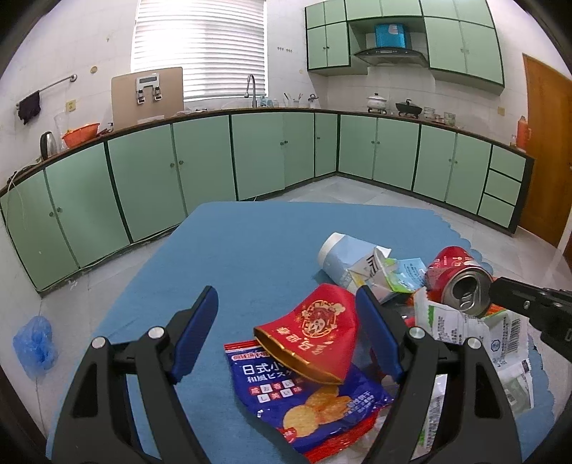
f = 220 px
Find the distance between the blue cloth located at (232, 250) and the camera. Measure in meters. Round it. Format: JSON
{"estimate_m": 0.33}
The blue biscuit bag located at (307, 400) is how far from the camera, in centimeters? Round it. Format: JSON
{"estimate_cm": 13}
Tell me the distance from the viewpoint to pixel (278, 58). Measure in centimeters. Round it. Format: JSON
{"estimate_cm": 192}
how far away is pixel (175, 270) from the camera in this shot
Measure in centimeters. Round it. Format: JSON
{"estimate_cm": 29}
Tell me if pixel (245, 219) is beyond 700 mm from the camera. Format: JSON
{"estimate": false}
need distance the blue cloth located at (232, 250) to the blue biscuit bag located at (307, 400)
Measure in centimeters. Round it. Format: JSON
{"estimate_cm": 25}
